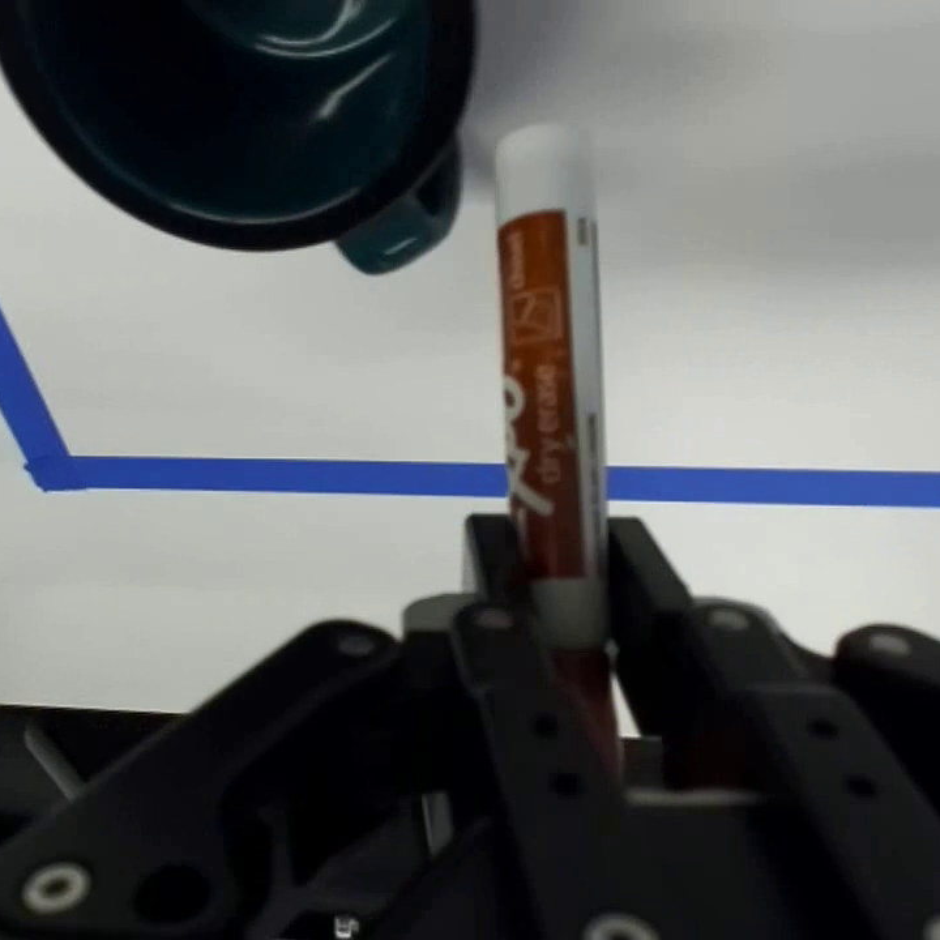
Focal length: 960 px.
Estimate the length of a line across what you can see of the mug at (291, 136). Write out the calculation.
Actual size ~ 9.5 cm
Edge pixels: (42, 136), (454, 136)
Size in the image = 454 - 42 = 412 px
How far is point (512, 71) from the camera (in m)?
0.29
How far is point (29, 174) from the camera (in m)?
0.34
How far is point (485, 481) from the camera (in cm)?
43.1
